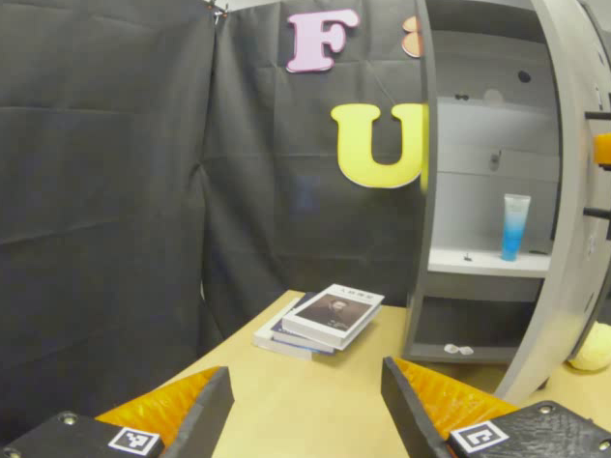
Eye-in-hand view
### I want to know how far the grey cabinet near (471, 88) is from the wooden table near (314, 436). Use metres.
Roughly 1.018 m.

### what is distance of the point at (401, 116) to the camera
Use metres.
Roughly 1.007 m.

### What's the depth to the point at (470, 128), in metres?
Roughly 0.701 m.

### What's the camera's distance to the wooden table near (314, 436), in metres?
Roughly 0.486 m.

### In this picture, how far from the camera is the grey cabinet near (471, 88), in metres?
Roughly 0.674 m.

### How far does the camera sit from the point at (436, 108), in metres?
Roughly 0.454 m.

